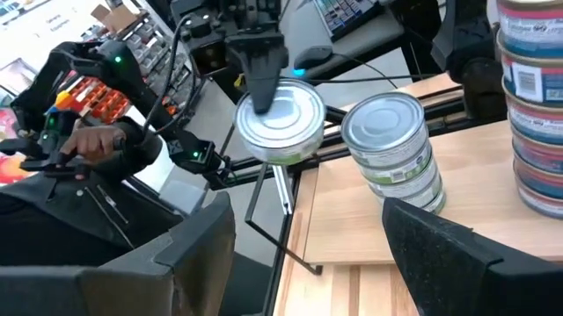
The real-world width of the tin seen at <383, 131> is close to eight centimetres.
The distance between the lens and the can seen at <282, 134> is twenty-six centimetres.
